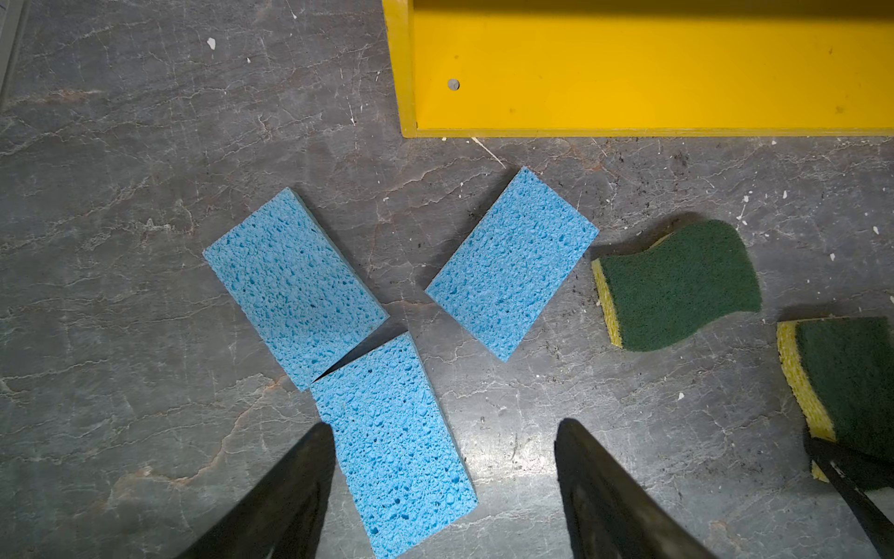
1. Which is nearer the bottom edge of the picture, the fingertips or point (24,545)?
point (24,545)
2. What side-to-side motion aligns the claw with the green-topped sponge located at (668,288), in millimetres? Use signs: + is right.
163
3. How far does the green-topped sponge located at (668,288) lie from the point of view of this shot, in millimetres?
229
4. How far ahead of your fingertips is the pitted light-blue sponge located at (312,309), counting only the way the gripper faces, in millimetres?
124
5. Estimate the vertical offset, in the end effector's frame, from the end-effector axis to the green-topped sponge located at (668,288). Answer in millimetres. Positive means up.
-28
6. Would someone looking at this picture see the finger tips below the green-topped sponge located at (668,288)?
yes
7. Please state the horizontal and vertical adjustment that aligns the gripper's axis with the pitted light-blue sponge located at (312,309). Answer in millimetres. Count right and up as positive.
(-96, -38)
